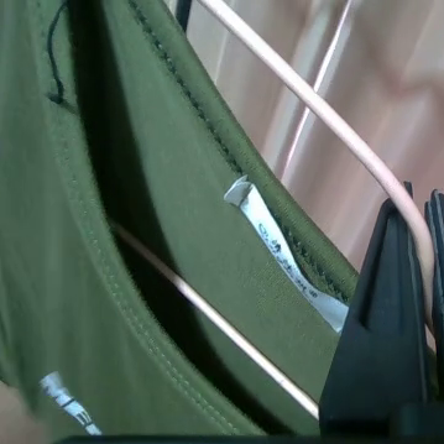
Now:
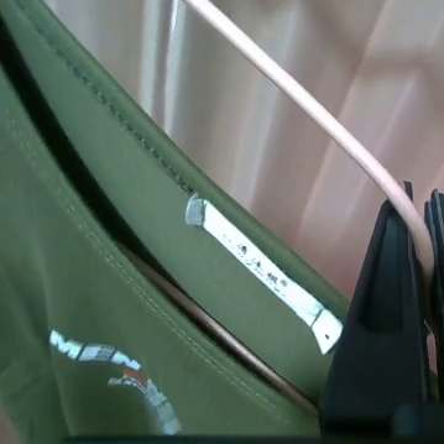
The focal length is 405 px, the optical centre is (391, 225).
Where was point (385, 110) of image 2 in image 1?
out of view
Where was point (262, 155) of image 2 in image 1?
[362, 220]
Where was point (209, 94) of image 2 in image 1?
[327, 160]
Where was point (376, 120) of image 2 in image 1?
out of view
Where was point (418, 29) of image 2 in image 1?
out of view
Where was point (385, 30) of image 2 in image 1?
out of view
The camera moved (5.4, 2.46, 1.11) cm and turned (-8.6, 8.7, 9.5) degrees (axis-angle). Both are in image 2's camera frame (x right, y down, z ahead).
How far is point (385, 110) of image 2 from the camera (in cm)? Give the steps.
In image 1: out of view, so can't triangulate
Depth ≈ 62.7 cm
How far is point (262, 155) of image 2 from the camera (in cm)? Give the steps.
In image 1: (362, 220)
Lens distortion: small
Corrected for the turn = (362, 220) rotated by (8.6, -8.7, -9.5) degrees = (293, 168)
Disparity in x = 293 - 262 = 31 px
Pixels from centre = 293 - 391 = -98 px
Depth = (focal length × move right - pixels from centre × move ahead) / disparity = (405 × 5.4 - (-98) × 1.11) / 31 = (2187 - (-108.78)) / 31 = 2295.78 / 31 = 74.1 cm
